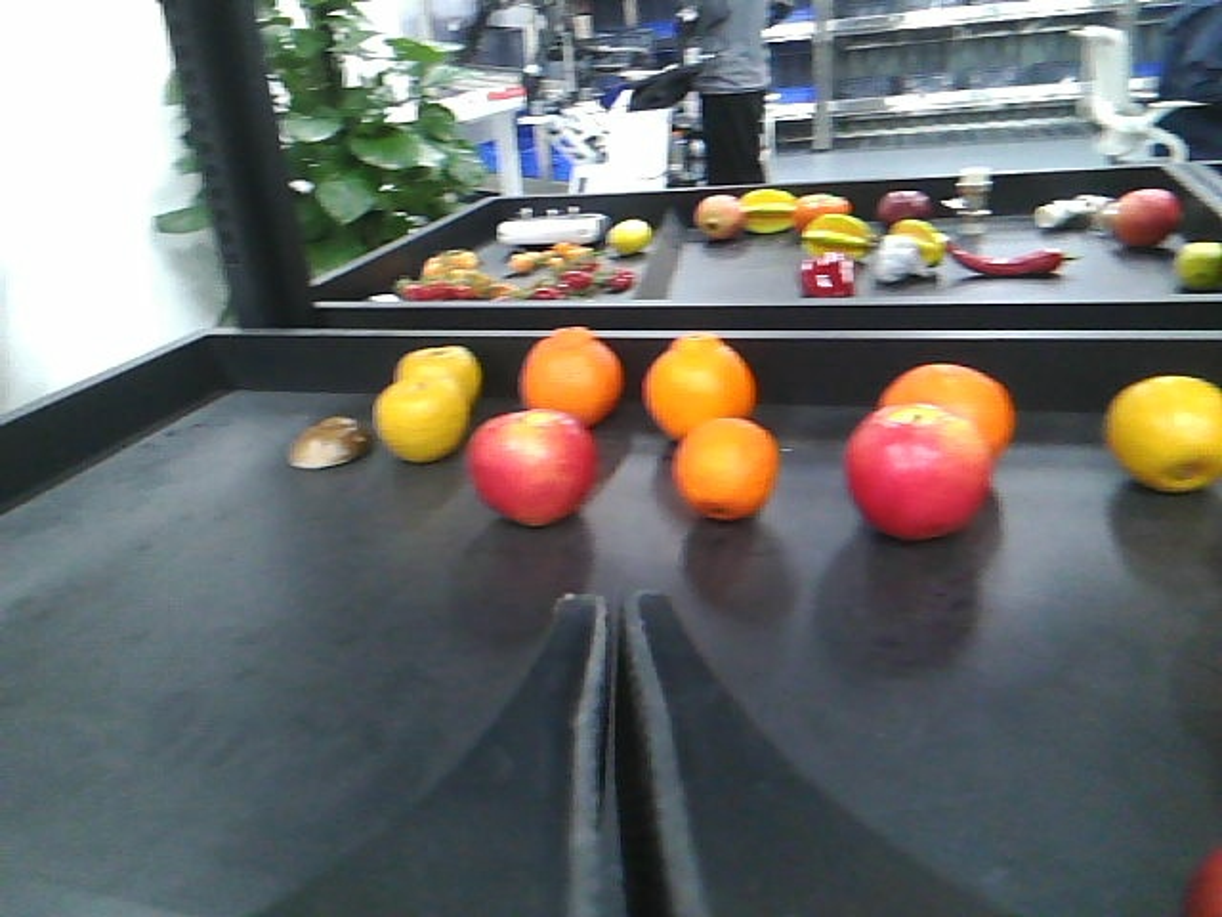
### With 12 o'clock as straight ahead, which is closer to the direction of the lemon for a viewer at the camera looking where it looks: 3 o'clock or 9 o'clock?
9 o'clock

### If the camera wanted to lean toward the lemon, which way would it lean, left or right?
left

